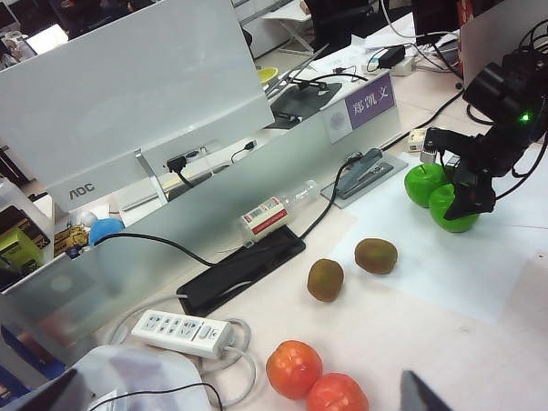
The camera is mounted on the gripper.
Out of the surface at <167, 105> and the surface at <435, 92>, closest to the camera is the surface at <167, 105>.
From the viewpoint of this photo, the surface at <58, 316> is 800 mm away.
The depth of the surface at <537, 306> is 565 mm.
